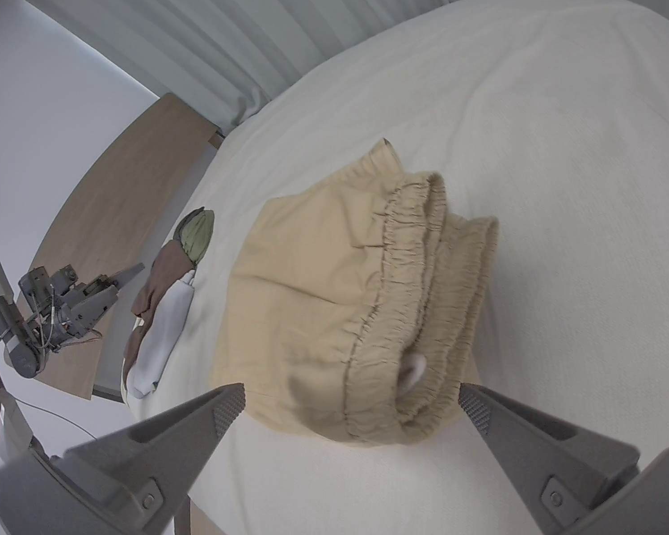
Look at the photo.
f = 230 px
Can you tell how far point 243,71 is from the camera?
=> 95 cm or so.
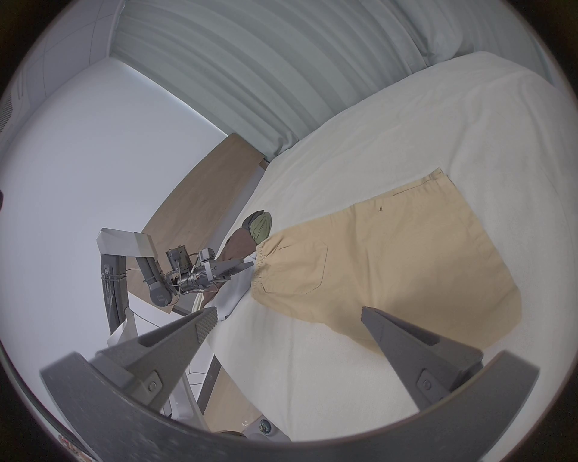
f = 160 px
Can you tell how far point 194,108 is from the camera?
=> 106 cm or so.
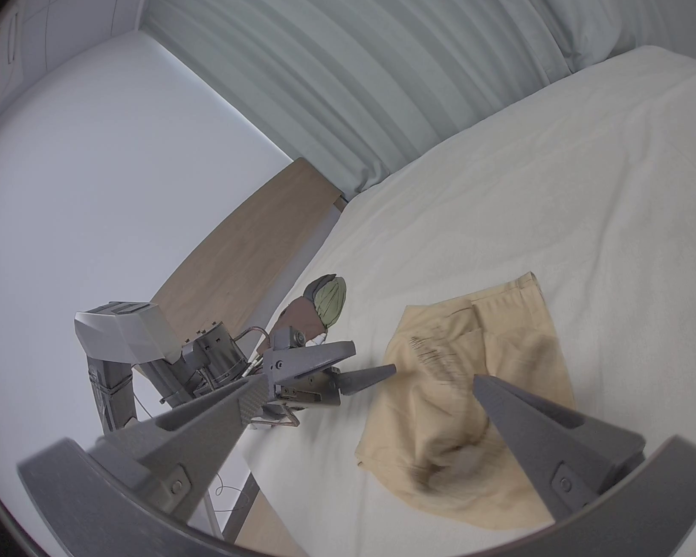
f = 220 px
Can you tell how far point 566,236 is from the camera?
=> 21 cm or so.
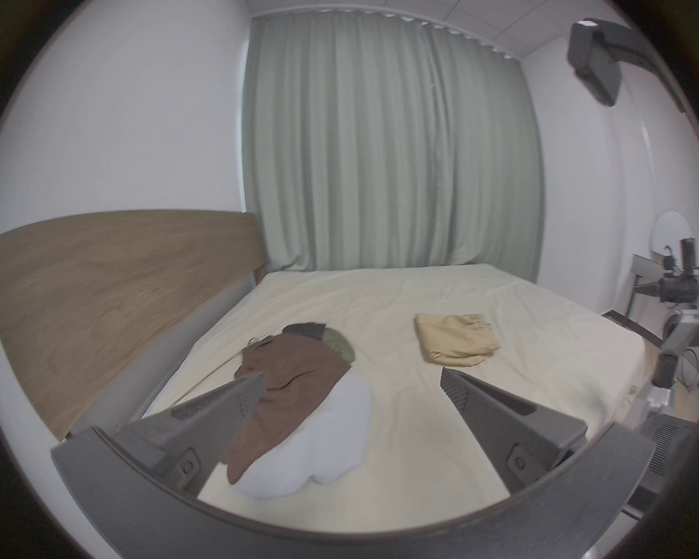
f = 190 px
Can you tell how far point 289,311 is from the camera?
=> 80 cm or so.
